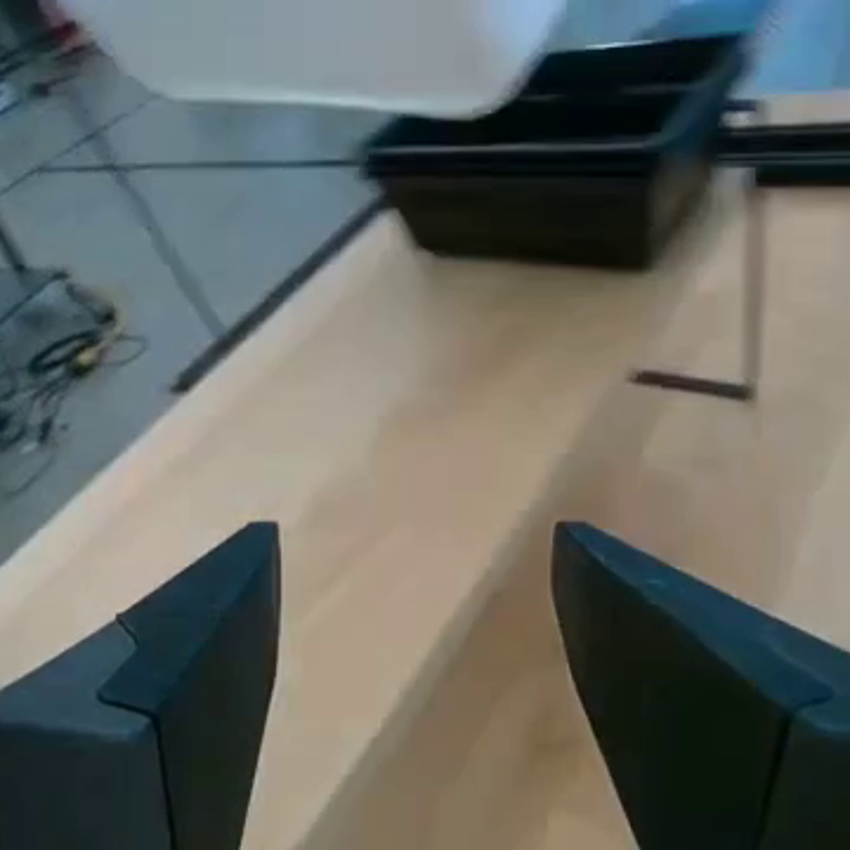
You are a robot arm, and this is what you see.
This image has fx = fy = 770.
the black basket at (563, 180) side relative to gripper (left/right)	Right
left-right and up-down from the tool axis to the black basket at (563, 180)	Right by 8.1 cm, then up by 4.5 cm
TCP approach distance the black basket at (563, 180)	24.3 cm
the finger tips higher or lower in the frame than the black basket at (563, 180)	Lower
